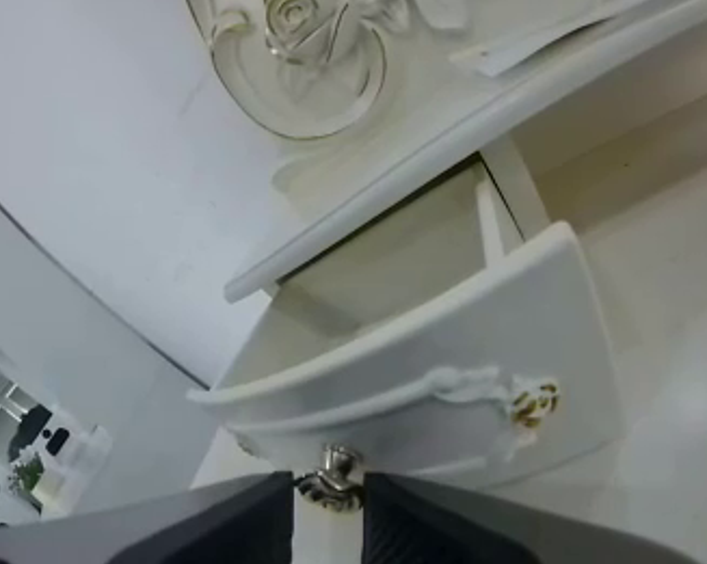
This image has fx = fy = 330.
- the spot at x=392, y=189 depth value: 0.122 meters
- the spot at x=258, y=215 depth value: 0.403 meters
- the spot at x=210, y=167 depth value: 0.372 meters
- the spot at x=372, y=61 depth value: 0.202 meters
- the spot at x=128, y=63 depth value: 0.296 meters
